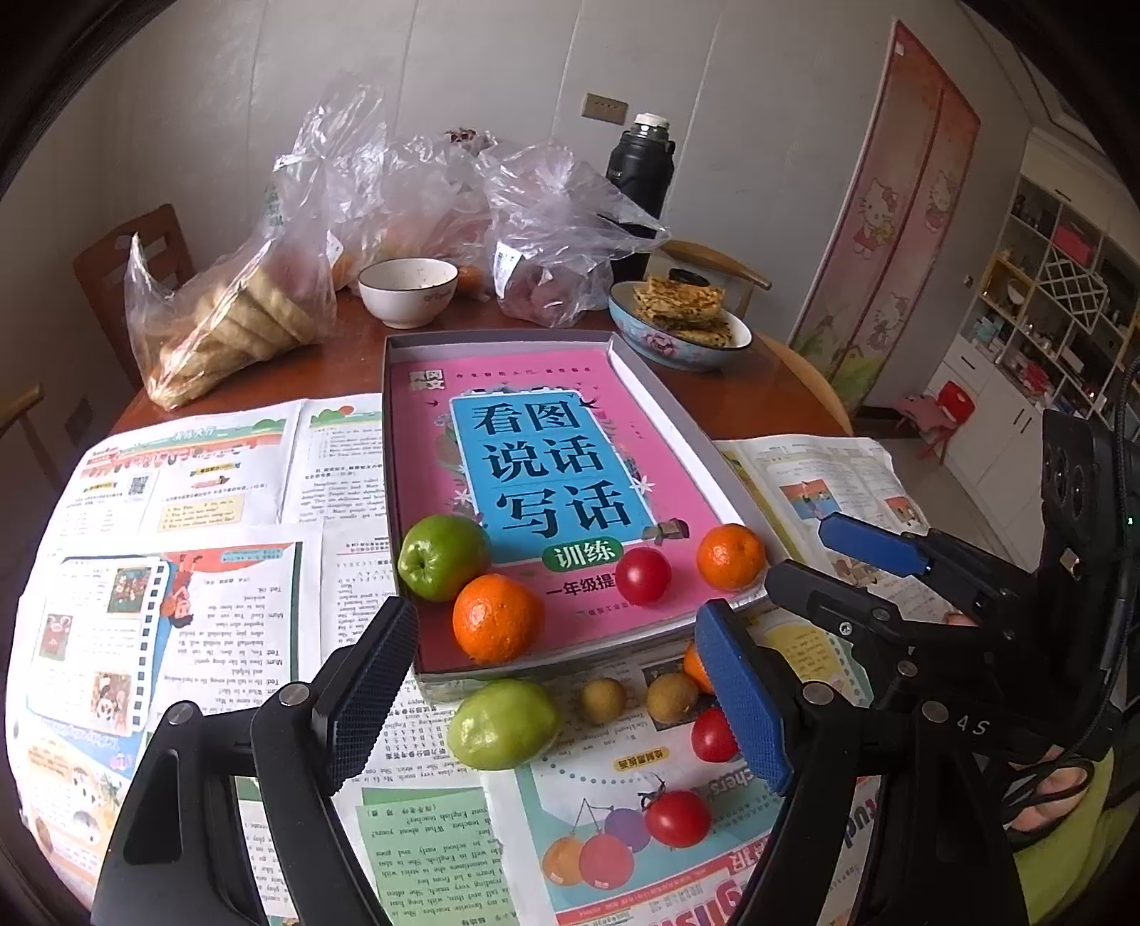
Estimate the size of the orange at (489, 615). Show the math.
True span ≈ 3.9 cm
Edges: (460, 592), (529, 647)
Span in pixels = √((529 - 460)² + (647 - 592)²) = 88 px
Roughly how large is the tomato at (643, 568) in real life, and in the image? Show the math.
True span ≈ 3.1 cm
Edges: (643, 547), (643, 604)
Span in pixels = 604 - 547 = 57 px
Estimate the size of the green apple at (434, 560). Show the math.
True span ≈ 4.5 cm
Edges: (407, 584), (477, 524)
Span in pixels = √((477 - 407)² + (584 - 524)²) = 92 px
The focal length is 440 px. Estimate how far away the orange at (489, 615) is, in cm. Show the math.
Distance from the camera = focal length × true span / span in pixels = 440 × 3.9 / 88 = 19.5 cm
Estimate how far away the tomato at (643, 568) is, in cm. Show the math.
Distance from the camera = focal length × true span / span in pixels = 440 × 3.1 / 57 = 23.9 cm
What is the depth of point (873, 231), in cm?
123.6
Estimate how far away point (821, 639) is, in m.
0.254
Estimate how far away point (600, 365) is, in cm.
42.3
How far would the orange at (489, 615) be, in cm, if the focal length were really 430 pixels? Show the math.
Distance from the camera = focal length × true span / span in pixels = 430 × 3.9 / 88 = 19.1 cm
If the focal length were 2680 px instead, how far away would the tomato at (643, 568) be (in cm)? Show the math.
Distance from the camera = focal length × true span / span in pixels = 2680 × 3.1 / 57 = 145.8 cm
